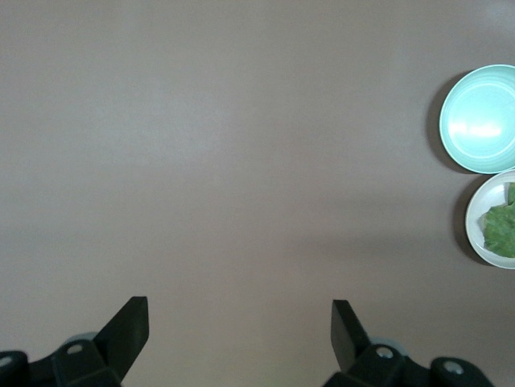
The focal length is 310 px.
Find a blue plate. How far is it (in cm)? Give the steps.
Position in the image: (478, 109)
Opposite edges: (477, 69), (477, 172)
Apparent span = 172 − 69 = 103 px
Real span ≈ 18.9 cm
Depth = focal length × real span ÷ apparent span = 310 × 18.9 ÷ 103 = 56.9 cm
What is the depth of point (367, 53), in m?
0.59
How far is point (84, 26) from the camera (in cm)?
59.4
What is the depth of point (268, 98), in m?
0.60
